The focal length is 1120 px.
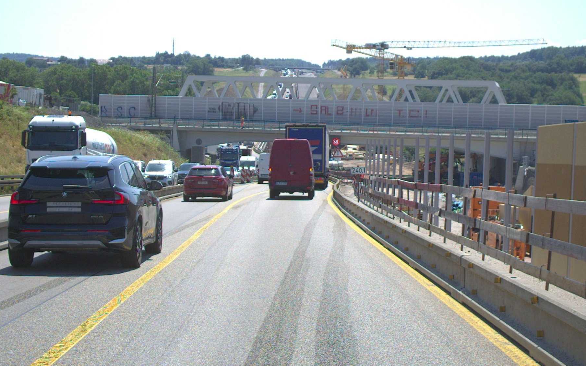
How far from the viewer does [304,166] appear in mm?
48295

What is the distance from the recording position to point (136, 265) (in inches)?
600

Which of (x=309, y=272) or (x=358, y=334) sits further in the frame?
(x=309, y=272)

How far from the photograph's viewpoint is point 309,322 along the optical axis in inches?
429

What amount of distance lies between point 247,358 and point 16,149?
2835 inches

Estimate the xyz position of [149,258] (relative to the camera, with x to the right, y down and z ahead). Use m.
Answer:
(-2.31, 1.20, 18.00)

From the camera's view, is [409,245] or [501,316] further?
[409,245]

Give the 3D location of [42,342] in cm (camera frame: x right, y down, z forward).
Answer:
(-215, 136, 956)

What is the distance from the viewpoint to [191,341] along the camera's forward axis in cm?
979

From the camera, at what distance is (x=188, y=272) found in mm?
15643

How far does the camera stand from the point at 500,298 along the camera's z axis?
36.0 feet

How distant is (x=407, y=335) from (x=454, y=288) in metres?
3.19

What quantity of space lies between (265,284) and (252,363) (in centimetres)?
563

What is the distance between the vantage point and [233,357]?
8.89m

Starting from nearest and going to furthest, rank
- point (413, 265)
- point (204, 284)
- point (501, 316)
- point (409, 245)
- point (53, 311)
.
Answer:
point (501, 316), point (53, 311), point (204, 284), point (413, 265), point (409, 245)

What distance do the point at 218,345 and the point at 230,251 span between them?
1009 centimetres

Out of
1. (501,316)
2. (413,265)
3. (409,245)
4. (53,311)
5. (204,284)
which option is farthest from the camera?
(409,245)

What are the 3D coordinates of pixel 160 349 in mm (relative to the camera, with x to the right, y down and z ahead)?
(-1096, 1375, 9259)

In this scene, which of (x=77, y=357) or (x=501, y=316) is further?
(x=501, y=316)

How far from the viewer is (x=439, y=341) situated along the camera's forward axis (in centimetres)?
991

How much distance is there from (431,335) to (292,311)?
6.39 feet

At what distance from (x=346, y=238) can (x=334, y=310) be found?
38.5 feet

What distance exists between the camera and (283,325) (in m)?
10.8
